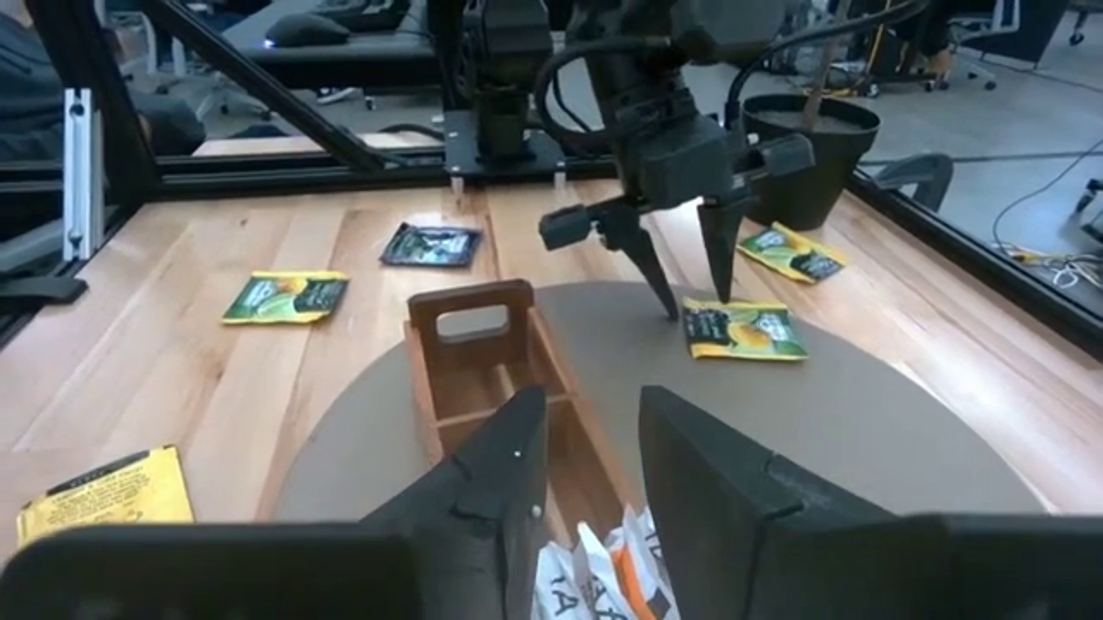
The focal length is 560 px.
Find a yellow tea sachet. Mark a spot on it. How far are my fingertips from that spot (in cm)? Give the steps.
Where the fingertips would meet: pixel (601, 409), depth: about 10.9 cm
Yellow tea sachet: pixel (733, 329), depth: about 38.9 cm
Ahead = object depth - fingertip depth = 38.9 - 10.9 = 28.0 cm
Right of the fingertips: about 11.9 cm
Down from the fingertips: about -0.7 cm
Distance = sqrt(ahead^2 + right^2 + down^2) = sqrt(28.0^2 + 11.9^2 + (-0.7)^2) = 30.4 cm
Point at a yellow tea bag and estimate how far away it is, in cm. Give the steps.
Location: (285, 295)
Opposite edges: (238, 297), (340, 297)
Span in the image = 340 - 238 = 102 px
True span: about 7.6 cm
Distance = focal length * true span / span in the image = 560 * 7.6 / 102 = 41.7 cm
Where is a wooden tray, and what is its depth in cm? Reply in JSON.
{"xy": [469, 367], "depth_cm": 34.5}
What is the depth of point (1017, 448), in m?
0.31
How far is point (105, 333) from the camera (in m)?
0.38
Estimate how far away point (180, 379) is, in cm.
34.5
